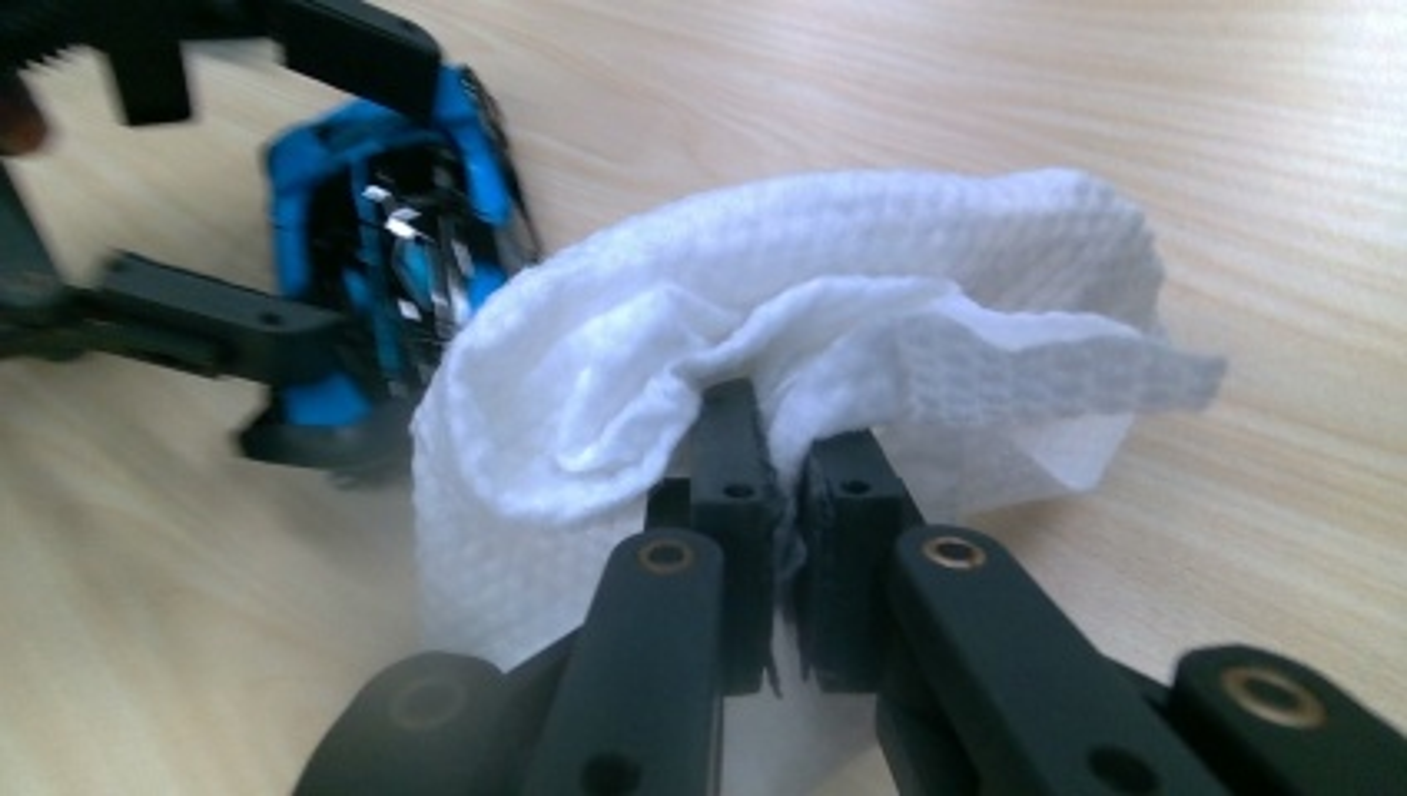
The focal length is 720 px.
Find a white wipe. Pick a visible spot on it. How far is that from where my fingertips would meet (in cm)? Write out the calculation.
Where the fingertips would meet: at (759, 439), depth ≈ 11.2 cm
White wipe: at (924, 306), depth ≈ 8.9 cm
Ahead = object depth - fingertip depth = 8.9 - 11.2 = -2.3 cm
Right of the fingertips ≈ 1.9 cm
Down from the fingertips ≈ -1.8 cm
Total distance = √(ahead² + right² + down²) = √((-2.3)² + 1.9² + (-1.8)²) = 3.5 cm
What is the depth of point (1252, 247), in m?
0.164
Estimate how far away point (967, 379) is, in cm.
9.0
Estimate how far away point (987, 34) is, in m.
0.217
